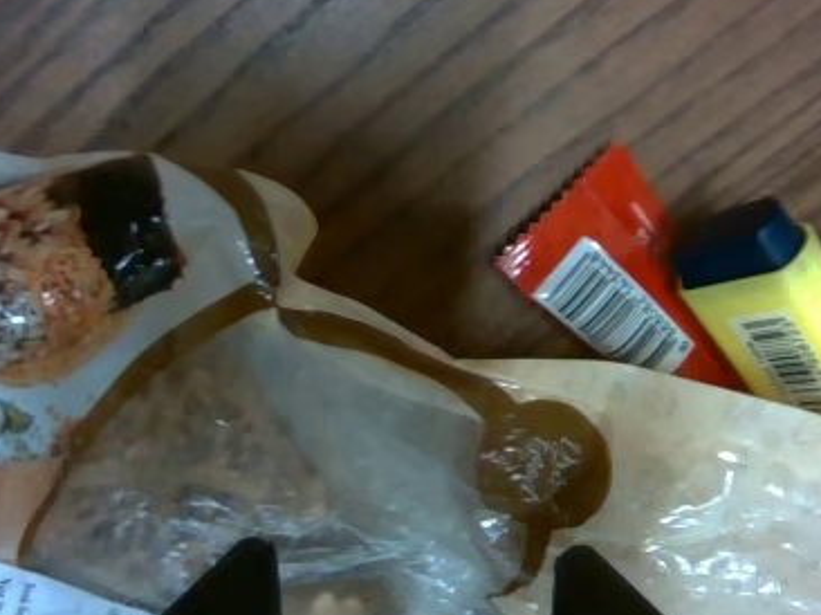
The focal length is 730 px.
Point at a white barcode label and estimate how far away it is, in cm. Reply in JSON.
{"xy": [593, 295], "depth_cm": 14.8}
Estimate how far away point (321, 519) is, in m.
0.12
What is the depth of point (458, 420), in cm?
12.1
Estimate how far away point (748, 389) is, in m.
0.15
